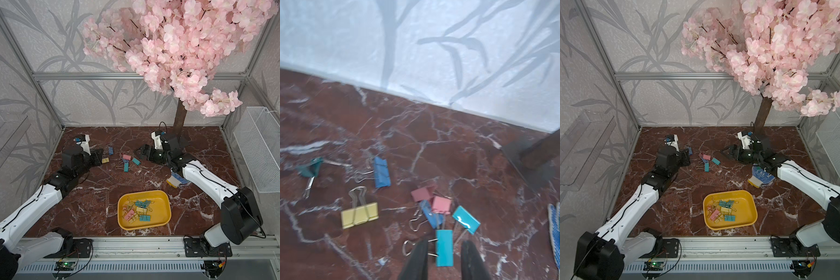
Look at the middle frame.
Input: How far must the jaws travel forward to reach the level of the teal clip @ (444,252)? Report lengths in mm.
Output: 132 mm
